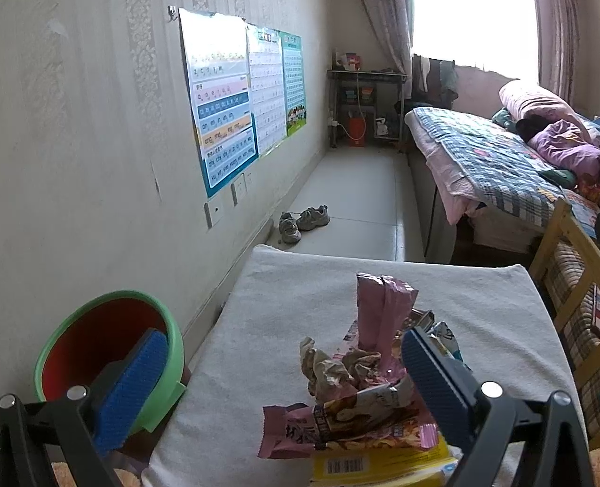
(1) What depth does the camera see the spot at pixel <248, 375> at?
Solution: The camera is 31.8 cm from the spot at pixel <248, 375>.
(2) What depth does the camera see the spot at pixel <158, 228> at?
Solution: The camera is 65.3 cm from the spot at pixel <158, 228>.
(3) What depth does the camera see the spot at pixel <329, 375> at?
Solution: The camera is 20.6 cm from the spot at pixel <329, 375>.
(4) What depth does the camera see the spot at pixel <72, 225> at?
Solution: The camera is 40.7 cm from the spot at pixel <72, 225>.
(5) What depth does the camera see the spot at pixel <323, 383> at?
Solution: The camera is 20.5 cm from the spot at pixel <323, 383>.
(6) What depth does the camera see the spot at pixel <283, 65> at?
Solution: The camera is 125.0 cm from the spot at pixel <283, 65>.
